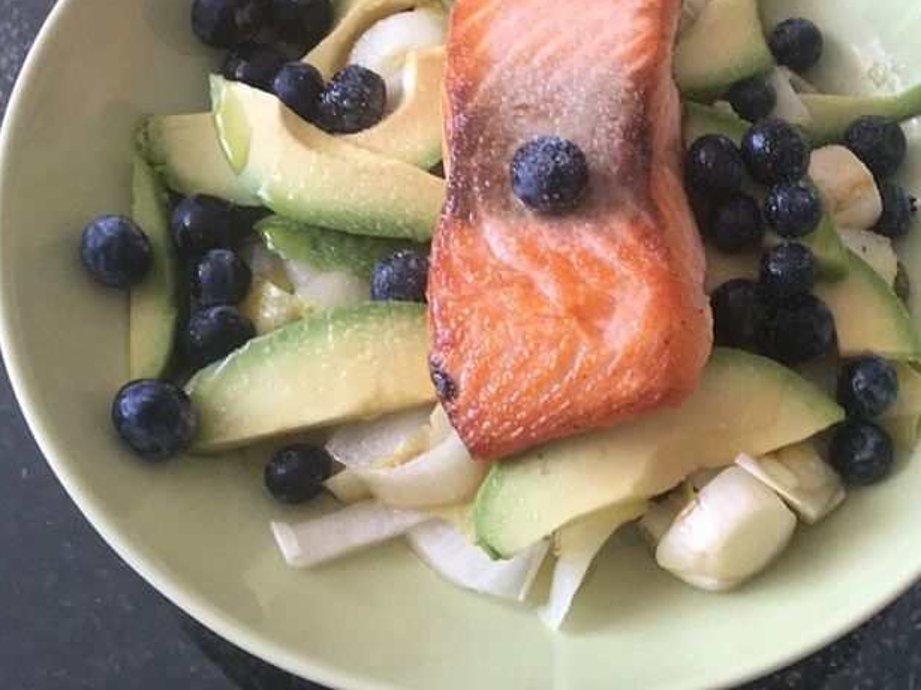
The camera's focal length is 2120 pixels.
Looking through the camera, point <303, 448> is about 21.3 in away.
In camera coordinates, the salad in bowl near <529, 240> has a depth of 21.1 in.
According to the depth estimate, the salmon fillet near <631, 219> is 21.1 in from the camera.
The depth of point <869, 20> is 23.9 in.
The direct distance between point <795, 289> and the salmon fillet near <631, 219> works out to 1.8 in.
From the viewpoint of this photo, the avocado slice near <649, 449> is 20.7 in away.
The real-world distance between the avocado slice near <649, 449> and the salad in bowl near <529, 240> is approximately 2.4 in.
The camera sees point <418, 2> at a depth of 23.4 in.
